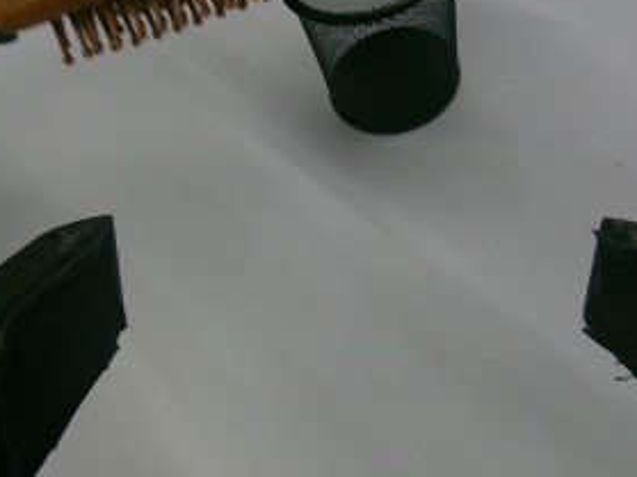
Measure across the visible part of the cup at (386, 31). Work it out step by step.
Physical size: about 7.8 cm
Endpoints: (304, 31), (455, 31)
Apparent size = 455 - 304 = 151 px
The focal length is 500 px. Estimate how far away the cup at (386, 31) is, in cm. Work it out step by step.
Distance from the camera = focal length * physical size / apparent size = 500 * 7.8 / 151 = 25.8 cm
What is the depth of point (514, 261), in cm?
24.8
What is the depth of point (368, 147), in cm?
30.3
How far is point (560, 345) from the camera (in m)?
0.225
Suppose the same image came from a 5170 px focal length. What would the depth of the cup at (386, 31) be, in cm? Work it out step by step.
Distance from the camera = focal length * physical size / apparent size = 5170 * 7.8 / 151 = 267.1 cm
